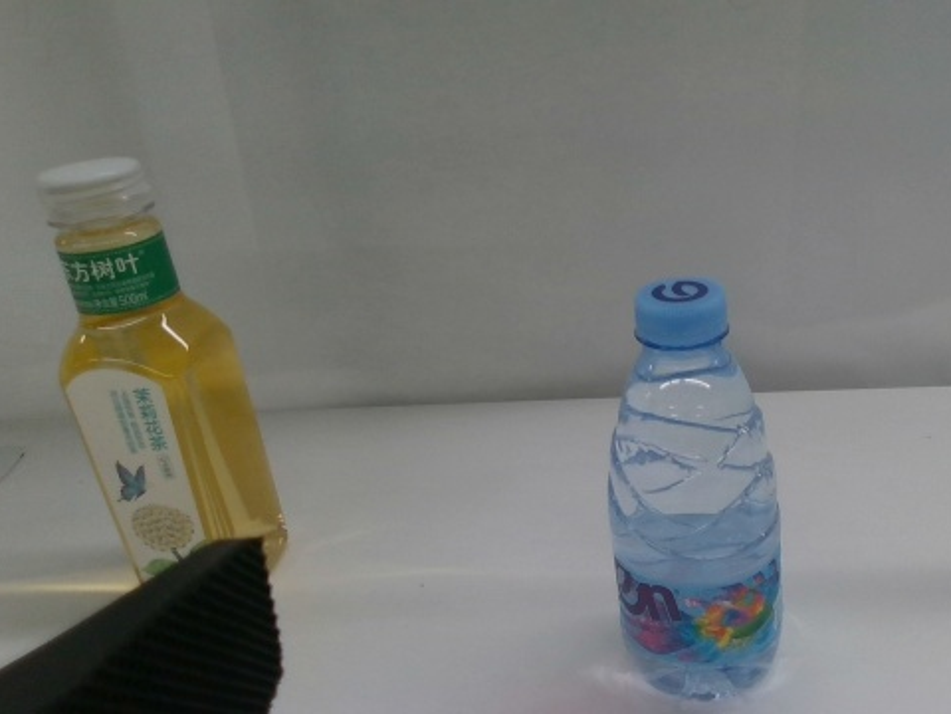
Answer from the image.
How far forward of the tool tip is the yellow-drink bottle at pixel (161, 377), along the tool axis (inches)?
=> The gripper's remaining advance to be level with the yellow-drink bottle at pixel (161, 377) is 9.8 inches.
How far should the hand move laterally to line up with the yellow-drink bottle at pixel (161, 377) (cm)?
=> For the fingers to line up with the yellow-drink bottle at pixel (161, 377), the hand should shift 19.6 centimeters left.
